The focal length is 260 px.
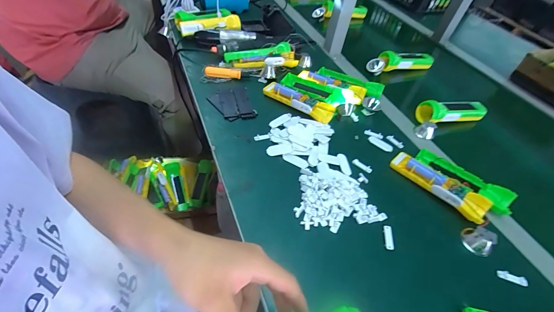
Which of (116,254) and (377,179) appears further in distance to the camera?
(377,179)

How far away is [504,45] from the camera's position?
1.144 meters

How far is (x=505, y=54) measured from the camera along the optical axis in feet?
3.737

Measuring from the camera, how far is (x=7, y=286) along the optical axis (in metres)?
0.166

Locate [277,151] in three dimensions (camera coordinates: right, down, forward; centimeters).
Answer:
(0.1, -0.8, 48.8)

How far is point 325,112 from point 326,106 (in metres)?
0.014

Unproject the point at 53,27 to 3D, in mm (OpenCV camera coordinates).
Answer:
(-694, -400, 817)

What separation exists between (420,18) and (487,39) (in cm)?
30.4

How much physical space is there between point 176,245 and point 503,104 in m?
1.033

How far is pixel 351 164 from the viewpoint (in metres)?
0.493

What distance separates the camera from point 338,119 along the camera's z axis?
587 millimetres

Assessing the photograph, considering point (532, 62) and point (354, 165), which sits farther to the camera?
point (532, 62)

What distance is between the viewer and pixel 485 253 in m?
0.400

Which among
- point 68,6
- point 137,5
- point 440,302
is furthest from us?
point 137,5

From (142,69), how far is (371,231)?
91.7cm

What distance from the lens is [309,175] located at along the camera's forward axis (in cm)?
45.6

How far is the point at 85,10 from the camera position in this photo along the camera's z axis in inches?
33.81

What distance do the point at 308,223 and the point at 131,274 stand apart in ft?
0.784

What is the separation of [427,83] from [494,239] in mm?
840

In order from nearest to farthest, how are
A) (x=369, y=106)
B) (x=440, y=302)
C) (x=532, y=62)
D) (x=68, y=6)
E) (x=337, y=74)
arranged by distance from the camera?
(x=440, y=302) → (x=369, y=106) → (x=337, y=74) → (x=532, y=62) → (x=68, y=6)

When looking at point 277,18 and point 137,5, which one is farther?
point 137,5

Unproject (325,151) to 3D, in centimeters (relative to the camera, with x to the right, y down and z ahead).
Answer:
(9.4, -0.8, 50.1)

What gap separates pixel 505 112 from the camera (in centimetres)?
82.7
